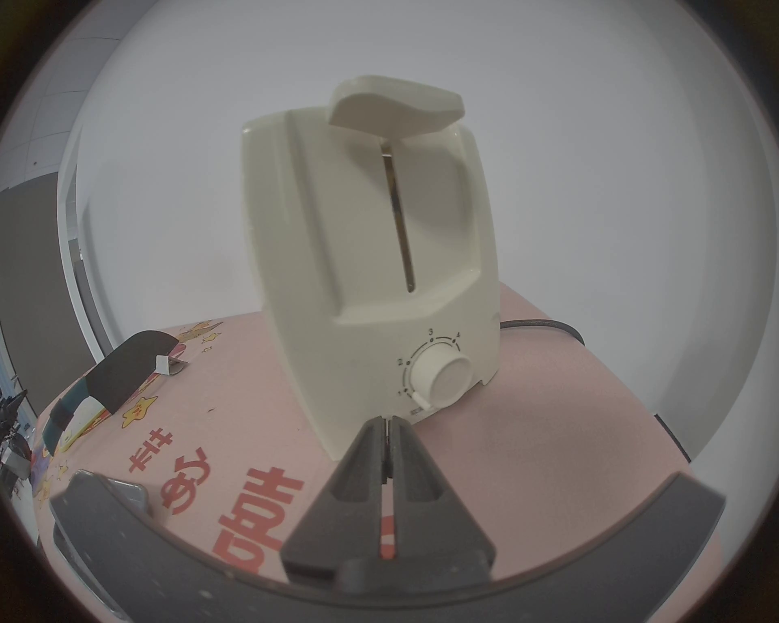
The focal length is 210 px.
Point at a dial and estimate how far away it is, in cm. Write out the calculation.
Pixel: (440, 380)
Endpoints: (415, 400), (462, 353)
Span in pixels = √((462 - 415)² + (400 - 353)²) = 66 px
Real span ≈ 3.0 cm
Distance = focal length · real span / span in pixels = 210 · 3.0 / 66 = 9.5 cm
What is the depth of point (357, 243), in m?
0.078
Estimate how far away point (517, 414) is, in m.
0.106
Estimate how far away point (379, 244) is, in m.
0.082
